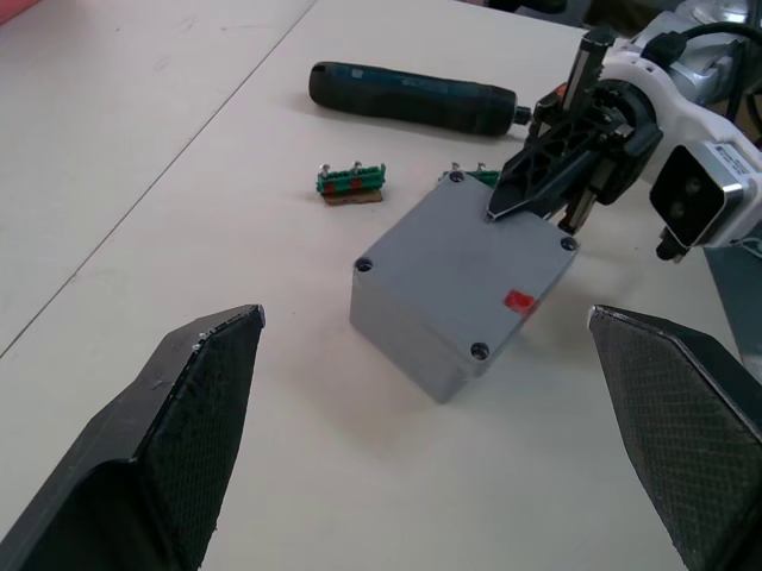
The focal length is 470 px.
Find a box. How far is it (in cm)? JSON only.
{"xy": [458, 292], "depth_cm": 19.8}
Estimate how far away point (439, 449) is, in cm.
21.5
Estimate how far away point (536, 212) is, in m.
0.225
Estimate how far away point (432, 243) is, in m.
0.212
